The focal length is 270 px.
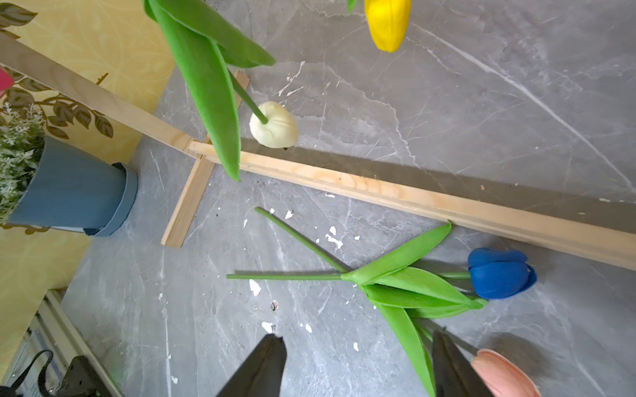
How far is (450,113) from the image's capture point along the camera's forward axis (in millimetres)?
265

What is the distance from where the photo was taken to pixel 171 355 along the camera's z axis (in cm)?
37.4

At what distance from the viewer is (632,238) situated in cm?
14.0

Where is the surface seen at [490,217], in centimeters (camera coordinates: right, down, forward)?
(12.4, 1.3, 18.3)

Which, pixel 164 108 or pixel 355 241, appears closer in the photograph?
pixel 355 241

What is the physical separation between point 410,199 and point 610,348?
6.29 inches

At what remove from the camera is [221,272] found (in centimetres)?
37.1

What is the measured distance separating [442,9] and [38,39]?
0.656 m

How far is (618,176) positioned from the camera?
18.0 cm

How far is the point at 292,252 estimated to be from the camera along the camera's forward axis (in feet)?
1.051

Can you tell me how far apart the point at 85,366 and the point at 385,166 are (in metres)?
0.511

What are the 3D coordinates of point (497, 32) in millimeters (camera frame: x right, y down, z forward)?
(188, -162, 261)

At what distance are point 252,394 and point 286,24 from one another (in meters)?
0.501

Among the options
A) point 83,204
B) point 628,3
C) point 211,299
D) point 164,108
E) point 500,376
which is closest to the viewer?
point 500,376

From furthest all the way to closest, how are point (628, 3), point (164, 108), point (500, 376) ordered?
point (164, 108)
point (628, 3)
point (500, 376)

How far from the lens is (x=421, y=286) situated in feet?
0.712

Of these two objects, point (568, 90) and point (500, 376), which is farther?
point (568, 90)

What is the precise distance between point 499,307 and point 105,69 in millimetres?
749

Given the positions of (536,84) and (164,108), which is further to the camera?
(164,108)

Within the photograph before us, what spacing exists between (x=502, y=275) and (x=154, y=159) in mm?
583

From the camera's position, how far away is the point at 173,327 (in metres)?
0.388

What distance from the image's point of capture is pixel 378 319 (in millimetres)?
249

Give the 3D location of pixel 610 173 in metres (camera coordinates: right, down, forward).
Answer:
(0.224, -0.018, 0.183)
